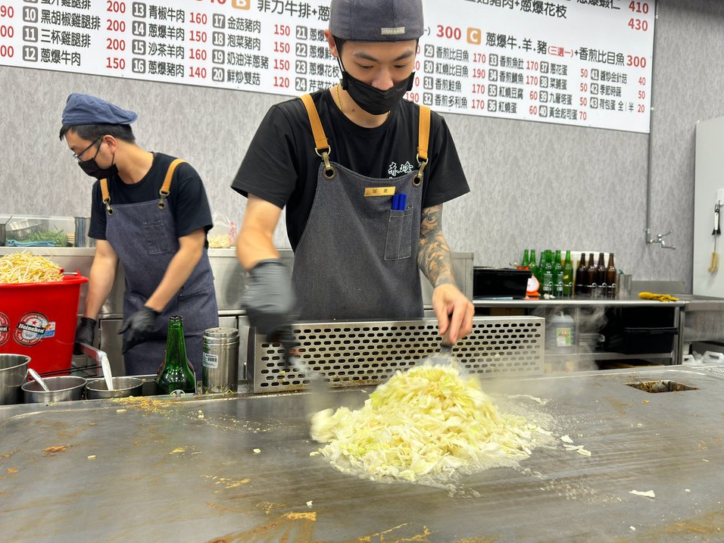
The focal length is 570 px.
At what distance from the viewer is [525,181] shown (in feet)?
15.5

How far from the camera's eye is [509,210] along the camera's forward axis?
185 inches

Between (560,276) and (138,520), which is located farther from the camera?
(560,276)

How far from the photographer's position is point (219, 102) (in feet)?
13.1

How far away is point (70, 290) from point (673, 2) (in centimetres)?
531

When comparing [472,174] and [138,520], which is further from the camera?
[472,174]

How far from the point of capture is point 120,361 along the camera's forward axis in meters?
3.39

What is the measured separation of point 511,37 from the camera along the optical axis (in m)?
4.54

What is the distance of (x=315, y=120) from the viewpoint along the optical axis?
6.04 ft

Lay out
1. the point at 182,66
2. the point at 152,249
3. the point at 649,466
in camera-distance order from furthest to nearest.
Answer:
the point at 182,66 > the point at 152,249 > the point at 649,466

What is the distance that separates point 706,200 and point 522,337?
4062mm

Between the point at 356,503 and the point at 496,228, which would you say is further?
the point at 496,228

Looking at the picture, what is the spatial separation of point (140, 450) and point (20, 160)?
321 cm

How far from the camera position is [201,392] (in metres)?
1.64

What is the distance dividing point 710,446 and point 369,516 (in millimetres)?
851

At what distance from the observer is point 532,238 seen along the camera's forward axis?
477 cm

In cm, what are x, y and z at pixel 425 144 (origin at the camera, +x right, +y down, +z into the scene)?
(22, -45, 199)

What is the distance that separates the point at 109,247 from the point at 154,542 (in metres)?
2.36

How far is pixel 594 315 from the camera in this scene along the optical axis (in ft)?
13.6

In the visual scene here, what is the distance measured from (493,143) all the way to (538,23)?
1.05 m

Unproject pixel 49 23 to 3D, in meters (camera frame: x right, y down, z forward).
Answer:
(-2.00, -1.59, 3.64)

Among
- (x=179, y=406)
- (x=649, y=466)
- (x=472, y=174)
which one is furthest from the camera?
(x=472, y=174)

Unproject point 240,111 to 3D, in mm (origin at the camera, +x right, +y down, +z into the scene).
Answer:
(-868, -1142, 4047)
